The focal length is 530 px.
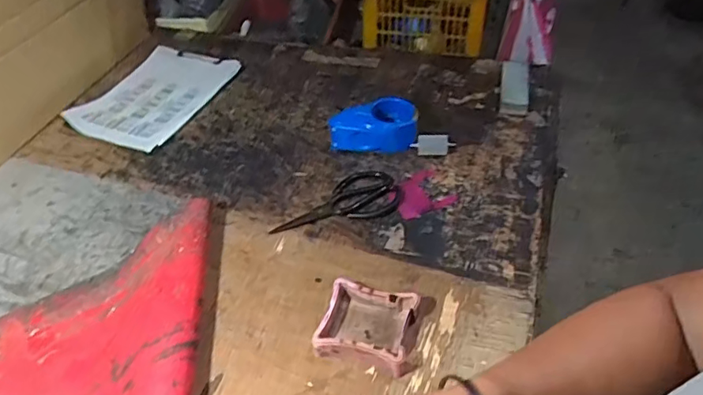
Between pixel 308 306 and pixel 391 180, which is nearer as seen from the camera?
pixel 308 306

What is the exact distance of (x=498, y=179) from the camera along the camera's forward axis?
2.897ft

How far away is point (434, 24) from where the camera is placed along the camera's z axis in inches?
47.12

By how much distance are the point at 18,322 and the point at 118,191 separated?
0.26 m

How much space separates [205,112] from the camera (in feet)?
3.48

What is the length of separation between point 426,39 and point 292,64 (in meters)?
0.32

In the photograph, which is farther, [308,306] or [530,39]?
[530,39]

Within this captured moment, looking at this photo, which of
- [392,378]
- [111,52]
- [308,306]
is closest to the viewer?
[392,378]

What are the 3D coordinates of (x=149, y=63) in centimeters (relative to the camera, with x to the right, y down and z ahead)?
(-42.9, -28.5, 113.5)

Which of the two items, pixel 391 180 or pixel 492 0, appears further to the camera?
pixel 492 0

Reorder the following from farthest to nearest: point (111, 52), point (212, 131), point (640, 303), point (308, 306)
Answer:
point (111, 52) > point (212, 131) > point (308, 306) > point (640, 303)

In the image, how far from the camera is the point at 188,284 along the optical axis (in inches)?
28.45

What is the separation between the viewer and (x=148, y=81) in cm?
111.4

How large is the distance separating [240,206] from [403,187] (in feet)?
0.89

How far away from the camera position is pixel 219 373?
2.248 feet

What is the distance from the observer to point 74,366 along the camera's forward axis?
2.256ft

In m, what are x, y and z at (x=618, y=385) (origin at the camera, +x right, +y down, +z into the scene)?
(0.172, 0.121, 0.344)

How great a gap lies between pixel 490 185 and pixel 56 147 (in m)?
0.79

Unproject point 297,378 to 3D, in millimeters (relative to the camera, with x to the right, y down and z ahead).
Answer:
(-68, 226, 667)

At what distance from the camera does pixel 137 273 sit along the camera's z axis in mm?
756

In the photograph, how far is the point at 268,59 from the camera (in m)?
1.21

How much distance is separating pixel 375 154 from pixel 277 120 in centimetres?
21.6

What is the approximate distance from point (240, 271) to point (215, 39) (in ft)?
2.23
